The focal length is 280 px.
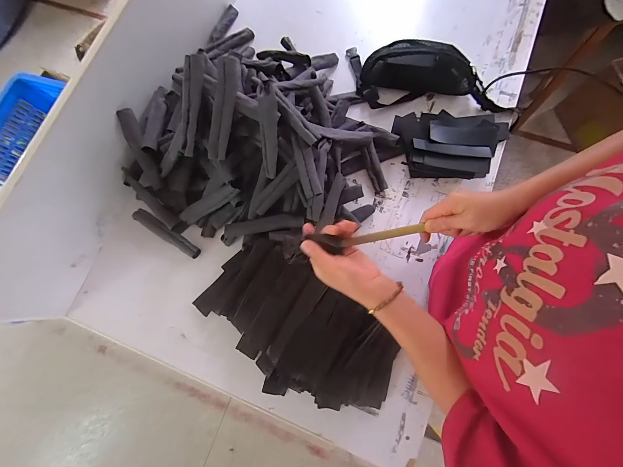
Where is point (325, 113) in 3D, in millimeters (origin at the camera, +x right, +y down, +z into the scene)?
(34, -290, 680)

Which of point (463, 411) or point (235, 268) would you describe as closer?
point (463, 411)

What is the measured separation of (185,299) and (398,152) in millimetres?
652

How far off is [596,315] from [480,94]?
72.4 cm

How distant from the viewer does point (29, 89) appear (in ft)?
2.677

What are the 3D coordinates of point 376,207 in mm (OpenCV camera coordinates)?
(164, -66, 711)

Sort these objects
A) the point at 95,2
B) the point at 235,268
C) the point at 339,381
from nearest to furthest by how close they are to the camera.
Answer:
the point at 339,381, the point at 235,268, the point at 95,2

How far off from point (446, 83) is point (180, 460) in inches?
73.59

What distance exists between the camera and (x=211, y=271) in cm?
68.8

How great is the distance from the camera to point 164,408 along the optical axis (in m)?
1.389

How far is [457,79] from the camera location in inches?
29.56

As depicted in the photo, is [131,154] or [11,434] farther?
[11,434]

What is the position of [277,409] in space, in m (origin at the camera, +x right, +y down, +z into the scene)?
(-0.076, 0.387, 0.615)

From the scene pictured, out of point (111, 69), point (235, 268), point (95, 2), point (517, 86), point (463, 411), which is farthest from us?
point (95, 2)

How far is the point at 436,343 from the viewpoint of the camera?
371 millimetres

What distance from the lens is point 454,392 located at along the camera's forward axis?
13.72 inches

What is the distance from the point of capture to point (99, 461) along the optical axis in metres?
1.341

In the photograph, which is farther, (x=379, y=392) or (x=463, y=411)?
(x=379, y=392)

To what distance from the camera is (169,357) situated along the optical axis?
0.646 meters

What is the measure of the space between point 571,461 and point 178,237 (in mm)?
729

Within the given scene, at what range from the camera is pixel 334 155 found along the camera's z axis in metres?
0.664

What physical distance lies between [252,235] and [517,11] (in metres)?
1.009

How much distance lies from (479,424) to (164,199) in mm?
743
